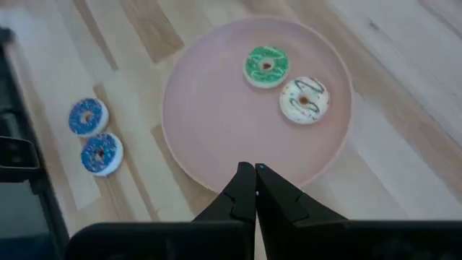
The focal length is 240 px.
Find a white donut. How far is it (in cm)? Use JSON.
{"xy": [304, 98], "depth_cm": 23.3}
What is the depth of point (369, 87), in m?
0.25
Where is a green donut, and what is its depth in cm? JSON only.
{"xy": [267, 65], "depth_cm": 24.9}
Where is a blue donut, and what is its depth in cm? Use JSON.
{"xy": [89, 115], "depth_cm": 28.3}
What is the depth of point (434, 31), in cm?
24.8
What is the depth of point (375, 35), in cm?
25.9
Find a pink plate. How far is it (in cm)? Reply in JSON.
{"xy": [227, 126], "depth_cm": 25.7}
